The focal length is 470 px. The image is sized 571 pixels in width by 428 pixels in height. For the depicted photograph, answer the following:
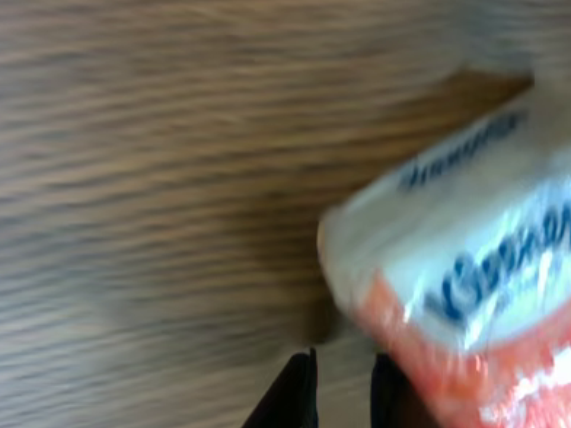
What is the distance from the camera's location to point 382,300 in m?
0.074

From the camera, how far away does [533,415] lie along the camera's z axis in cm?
7.9

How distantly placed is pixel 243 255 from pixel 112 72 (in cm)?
3.9

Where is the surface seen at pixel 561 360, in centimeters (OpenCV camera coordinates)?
(4.8, 2.6, 7.7)

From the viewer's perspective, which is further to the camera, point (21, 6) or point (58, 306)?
point (58, 306)

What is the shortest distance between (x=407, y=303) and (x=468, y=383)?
0.058 ft

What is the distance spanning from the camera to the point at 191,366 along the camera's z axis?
0.101 metres

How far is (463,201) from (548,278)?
1.9 cm

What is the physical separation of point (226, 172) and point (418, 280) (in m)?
0.038

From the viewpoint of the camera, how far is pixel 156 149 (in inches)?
3.22

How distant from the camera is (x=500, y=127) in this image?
8.0 cm

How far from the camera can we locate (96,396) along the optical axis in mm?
100

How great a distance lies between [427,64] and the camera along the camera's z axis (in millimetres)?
82

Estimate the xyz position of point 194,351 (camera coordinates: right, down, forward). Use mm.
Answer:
(-18, 28, 100)

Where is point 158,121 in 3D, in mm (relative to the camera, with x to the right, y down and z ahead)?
(-21, -15, 80)

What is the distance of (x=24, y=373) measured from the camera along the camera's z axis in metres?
0.096

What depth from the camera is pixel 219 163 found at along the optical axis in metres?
0.084

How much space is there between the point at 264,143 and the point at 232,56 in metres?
0.016

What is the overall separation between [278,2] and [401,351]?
0.196 ft
